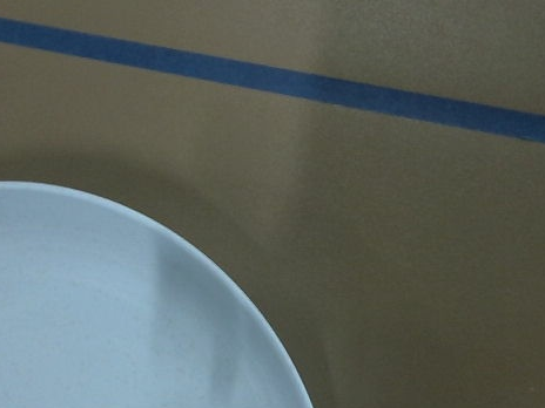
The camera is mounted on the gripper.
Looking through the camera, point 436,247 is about 20 cm away.
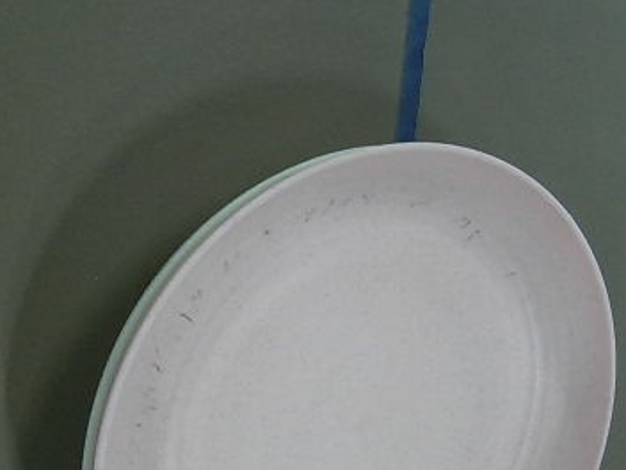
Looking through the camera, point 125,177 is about 28 cm away.
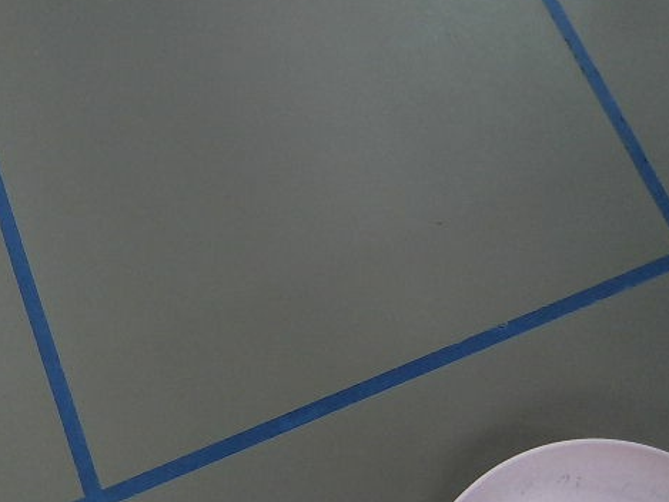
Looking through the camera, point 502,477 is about 38 cm away.
